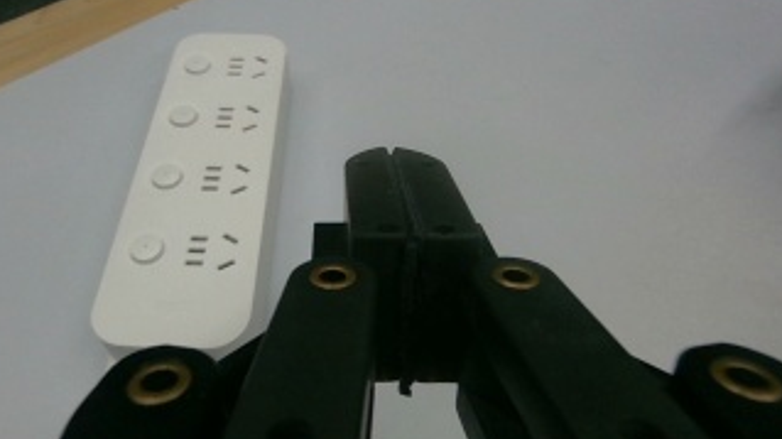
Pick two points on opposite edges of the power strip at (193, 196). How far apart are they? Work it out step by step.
Actual size ≈ 6.8 cm
Edges: (131, 190), (270, 204)
Size in pixels = √((270 − 131)² + (204 − 190)²) = 140 px
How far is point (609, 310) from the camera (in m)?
0.262
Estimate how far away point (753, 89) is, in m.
0.358
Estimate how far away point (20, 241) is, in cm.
27.7
